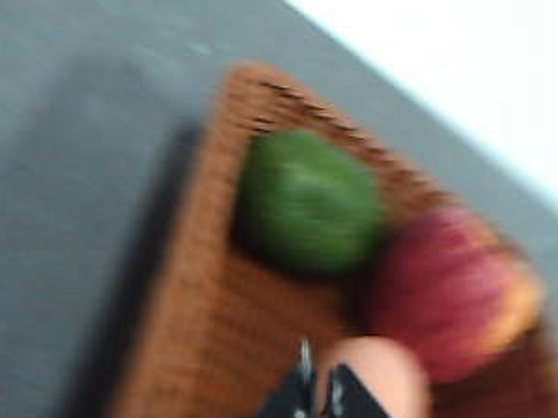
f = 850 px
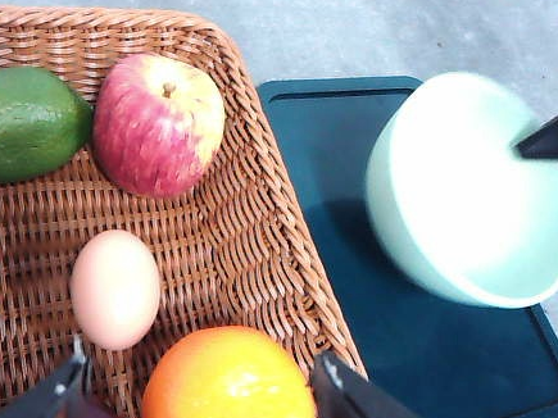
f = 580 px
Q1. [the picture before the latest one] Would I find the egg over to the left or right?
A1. right

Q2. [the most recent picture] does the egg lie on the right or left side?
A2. left

